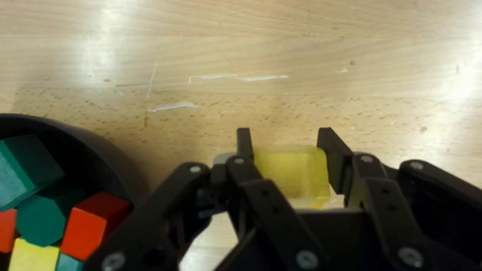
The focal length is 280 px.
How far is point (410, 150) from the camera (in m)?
0.213
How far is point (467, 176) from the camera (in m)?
0.212
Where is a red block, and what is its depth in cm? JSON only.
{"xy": [98, 215], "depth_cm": 19.9}
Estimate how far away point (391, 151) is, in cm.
21.4
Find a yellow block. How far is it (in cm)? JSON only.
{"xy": [292, 164], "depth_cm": 15.0}
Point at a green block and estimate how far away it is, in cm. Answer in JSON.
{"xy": [44, 210], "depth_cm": 20.0}
